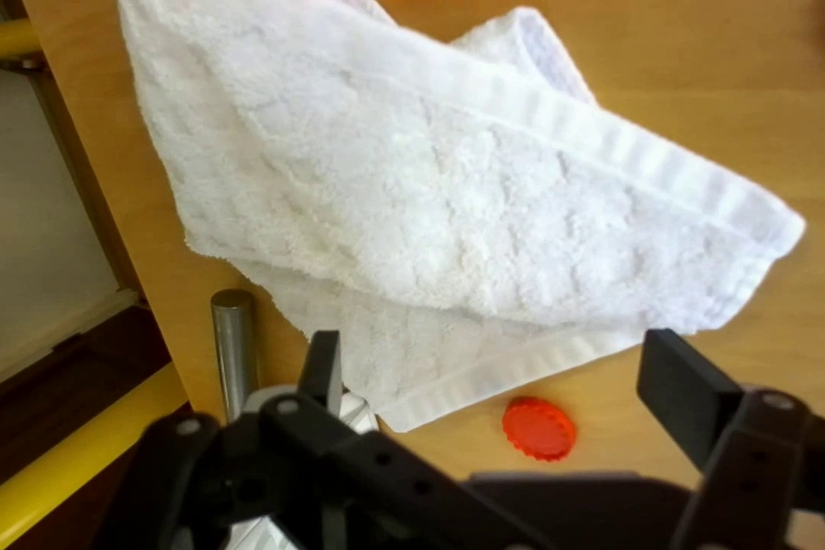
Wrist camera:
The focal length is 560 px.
[request] Suppose the red disc gets nudged to the left in the picture; would it end up more centred?
[reply] yes
[request] After a vertical flip (top swapped with bottom), which half of the image would the red disc be in, right or left?
[reply] right
